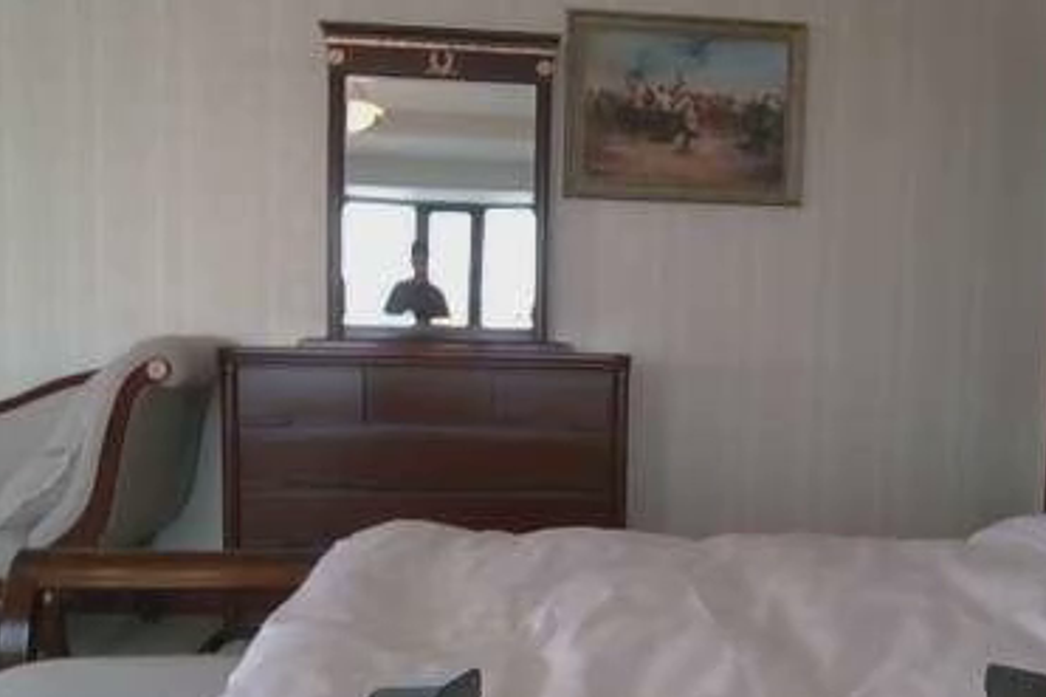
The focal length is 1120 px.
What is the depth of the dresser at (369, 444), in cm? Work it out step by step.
Real size ≈ 113.0 cm
Endpoints: (225, 448), (625, 439)
Size in pixels = sqrt((625 - 225)^2 + (448 - 439)^2) = 400 px
Distance = focal length * real size / size in pixels = 1120 * 113.0 / 400 = 316.4 cm
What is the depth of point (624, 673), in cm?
103.9
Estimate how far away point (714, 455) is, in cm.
383.8
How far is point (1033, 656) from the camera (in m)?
1.143
